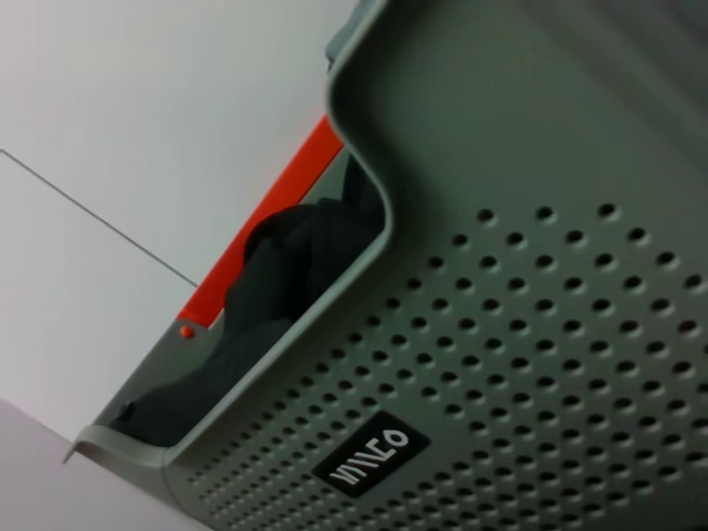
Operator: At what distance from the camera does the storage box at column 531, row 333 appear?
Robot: 19.3 cm.
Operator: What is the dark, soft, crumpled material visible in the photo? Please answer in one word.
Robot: Fabric
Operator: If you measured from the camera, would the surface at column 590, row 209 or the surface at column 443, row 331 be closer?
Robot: The surface at column 590, row 209.
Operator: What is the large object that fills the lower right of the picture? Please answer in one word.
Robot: Basket
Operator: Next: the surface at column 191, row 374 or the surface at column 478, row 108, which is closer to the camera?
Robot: The surface at column 478, row 108.
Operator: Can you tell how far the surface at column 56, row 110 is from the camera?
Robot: 54.3 cm.
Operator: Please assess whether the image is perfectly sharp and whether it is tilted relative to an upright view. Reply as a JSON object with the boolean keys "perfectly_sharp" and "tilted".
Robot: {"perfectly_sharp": false, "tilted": true}
